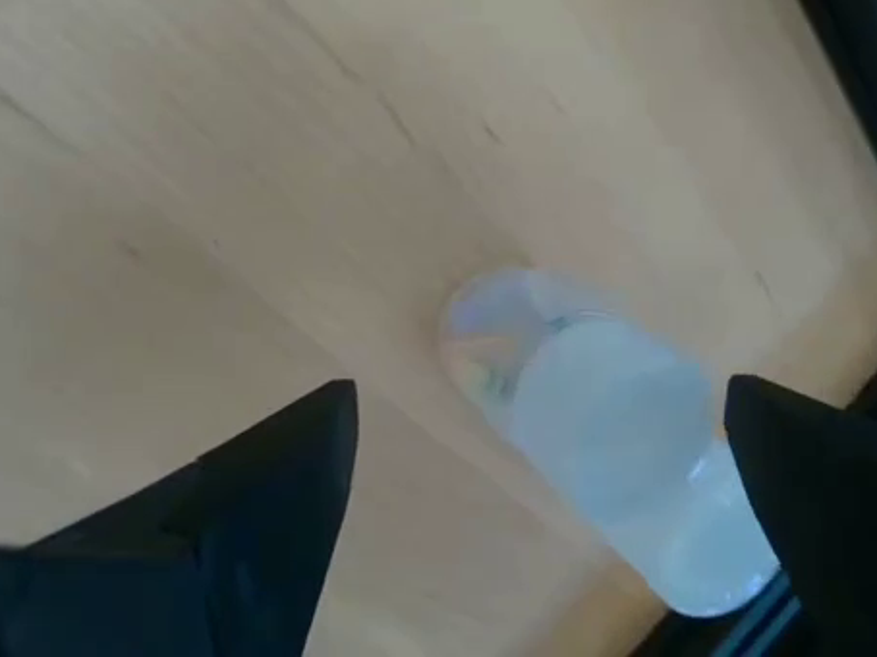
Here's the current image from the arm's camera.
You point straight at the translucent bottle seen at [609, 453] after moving 1 centimeter right and 0 centimeters down.
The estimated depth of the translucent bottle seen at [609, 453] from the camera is 11 centimeters.
